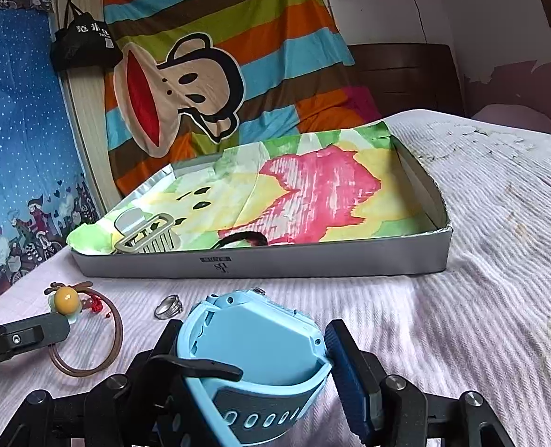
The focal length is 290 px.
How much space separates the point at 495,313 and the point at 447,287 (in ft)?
0.132

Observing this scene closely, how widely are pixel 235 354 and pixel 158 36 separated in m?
1.718

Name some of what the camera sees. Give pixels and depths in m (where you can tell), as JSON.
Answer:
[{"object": "ring", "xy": [169, 307]}, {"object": "blue watch", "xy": [256, 344], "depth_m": 0.093}, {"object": "tray", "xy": [298, 262], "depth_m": 0.182}]

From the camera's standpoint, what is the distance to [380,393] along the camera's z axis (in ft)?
0.229

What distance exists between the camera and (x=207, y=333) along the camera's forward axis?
9.3 cm

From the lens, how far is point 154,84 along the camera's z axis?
4.025ft

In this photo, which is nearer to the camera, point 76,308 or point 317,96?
point 76,308

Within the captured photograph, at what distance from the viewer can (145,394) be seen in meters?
0.066

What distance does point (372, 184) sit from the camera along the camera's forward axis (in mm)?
296

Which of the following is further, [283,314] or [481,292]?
[481,292]

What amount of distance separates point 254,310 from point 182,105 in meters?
1.368

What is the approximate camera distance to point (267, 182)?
35.8 centimetres

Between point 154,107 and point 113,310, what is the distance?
1302 mm

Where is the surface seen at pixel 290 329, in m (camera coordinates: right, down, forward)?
(0.006, 0.037, 0.097)

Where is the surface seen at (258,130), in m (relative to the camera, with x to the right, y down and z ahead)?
(-0.070, -0.411, 1.220)

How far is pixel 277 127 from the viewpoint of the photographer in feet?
3.946

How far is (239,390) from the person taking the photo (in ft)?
0.236

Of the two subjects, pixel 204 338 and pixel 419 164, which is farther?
pixel 419 164
